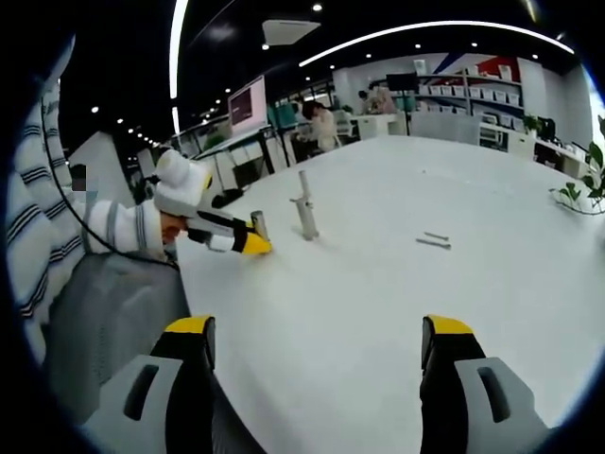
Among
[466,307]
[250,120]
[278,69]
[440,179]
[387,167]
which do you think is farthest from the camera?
[278,69]

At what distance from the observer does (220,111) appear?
4.180 m

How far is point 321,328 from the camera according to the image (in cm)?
18.1

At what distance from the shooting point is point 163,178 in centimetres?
17.9

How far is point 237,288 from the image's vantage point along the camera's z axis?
0.251 m

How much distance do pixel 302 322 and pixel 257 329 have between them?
0.167 ft

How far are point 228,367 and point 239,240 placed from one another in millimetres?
163

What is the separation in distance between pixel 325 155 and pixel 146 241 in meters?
0.754

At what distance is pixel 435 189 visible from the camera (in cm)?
37.0

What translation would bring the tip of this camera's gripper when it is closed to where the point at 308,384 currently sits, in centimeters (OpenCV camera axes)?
(-0.7, 6.8, 0.7)

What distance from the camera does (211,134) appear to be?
423.1cm

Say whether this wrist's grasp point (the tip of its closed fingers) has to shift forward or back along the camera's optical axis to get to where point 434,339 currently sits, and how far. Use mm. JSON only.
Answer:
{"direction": "back", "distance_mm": 52}

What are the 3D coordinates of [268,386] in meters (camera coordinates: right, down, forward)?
(-0.039, 0.138, 0.135)

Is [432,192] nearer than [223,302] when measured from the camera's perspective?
No

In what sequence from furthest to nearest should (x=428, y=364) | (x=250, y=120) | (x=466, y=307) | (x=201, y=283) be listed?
(x=250, y=120)
(x=201, y=283)
(x=466, y=307)
(x=428, y=364)

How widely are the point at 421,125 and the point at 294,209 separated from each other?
1.004 m

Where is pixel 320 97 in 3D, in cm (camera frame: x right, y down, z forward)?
(24.6, -392.2, 497.9)

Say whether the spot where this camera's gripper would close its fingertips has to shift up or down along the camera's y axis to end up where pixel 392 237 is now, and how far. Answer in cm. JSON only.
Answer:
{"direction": "up", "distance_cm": 5.1}

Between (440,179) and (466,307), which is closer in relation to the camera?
(466,307)

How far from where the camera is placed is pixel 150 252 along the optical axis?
0.196m

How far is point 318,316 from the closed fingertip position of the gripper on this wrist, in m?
0.074

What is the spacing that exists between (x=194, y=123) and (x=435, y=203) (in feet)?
18.322

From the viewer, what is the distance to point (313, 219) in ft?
0.987

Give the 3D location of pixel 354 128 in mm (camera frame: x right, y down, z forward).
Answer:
(806, -1951, 3400)

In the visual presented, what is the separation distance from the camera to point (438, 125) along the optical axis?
0.828 metres

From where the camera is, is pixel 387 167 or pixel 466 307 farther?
pixel 387 167

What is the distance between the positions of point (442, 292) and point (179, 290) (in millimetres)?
384
